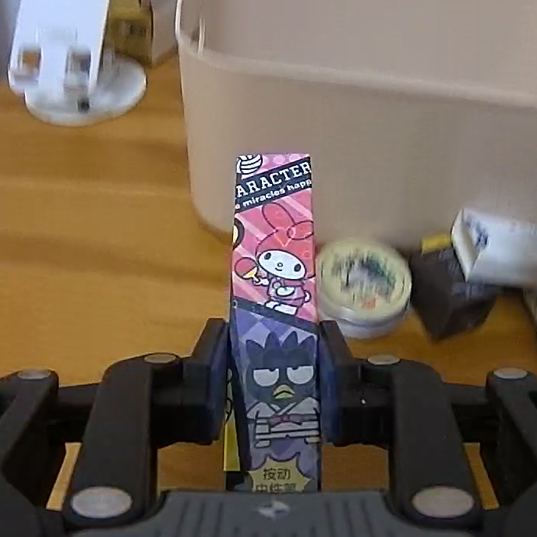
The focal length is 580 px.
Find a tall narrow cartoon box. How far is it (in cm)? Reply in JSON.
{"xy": [274, 393], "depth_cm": 13.0}
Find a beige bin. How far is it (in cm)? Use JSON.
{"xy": [331, 56], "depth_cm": 44.0}
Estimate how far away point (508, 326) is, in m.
0.294
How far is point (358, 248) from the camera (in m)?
0.301
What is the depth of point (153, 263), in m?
0.310
